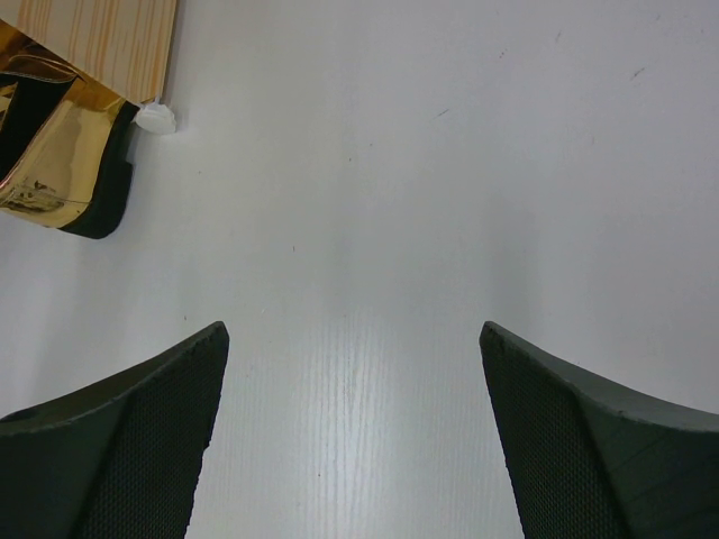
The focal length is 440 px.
**Question:** Can you tell how much farther the camera is from the spot at (162,54) than from the spot at (547,413)?
**Answer:** around 33.2 cm

**Question:** camera to the spot at (239,71) distance pls
**Answer:** around 42.1 cm

**Question:** What distance is the spot at (109,295) from the camera at?
**Answer:** around 42.5 cm

**Question:** How much distance lies between the spot at (239,71) and the spot at (600,267), point to point?
**Answer:** around 35.9 cm

**Question:** Quick check: how far is the spot at (547,413) from the spot at (289,483)?
**Answer:** around 28.8 cm

